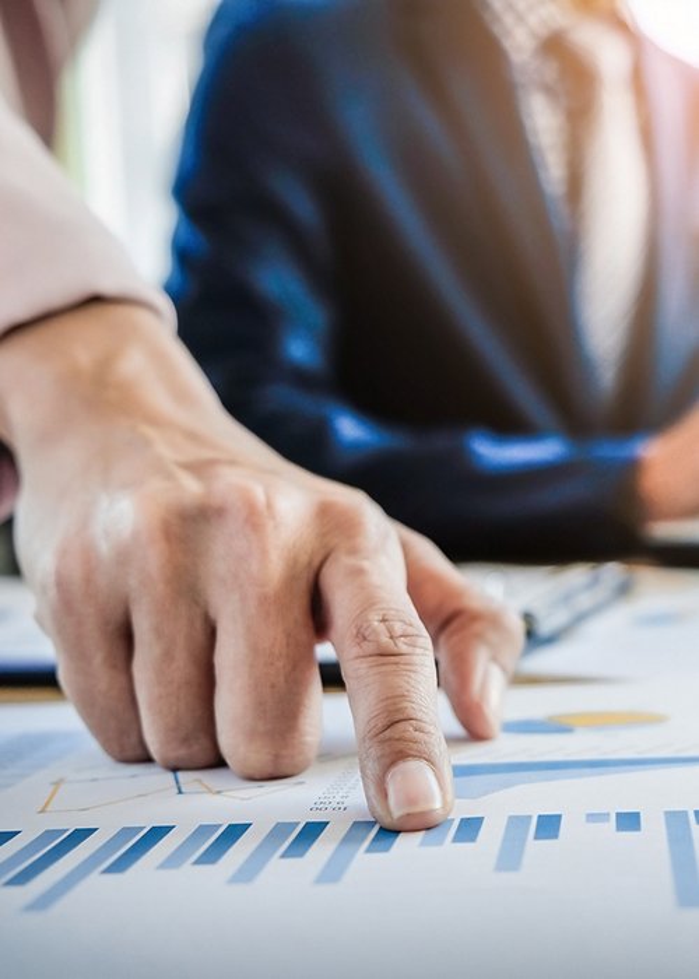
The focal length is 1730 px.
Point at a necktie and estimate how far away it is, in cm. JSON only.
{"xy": [606, 190], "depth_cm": 139.1}
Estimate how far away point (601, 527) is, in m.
1.033
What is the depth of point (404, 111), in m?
1.368
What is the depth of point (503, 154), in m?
1.349
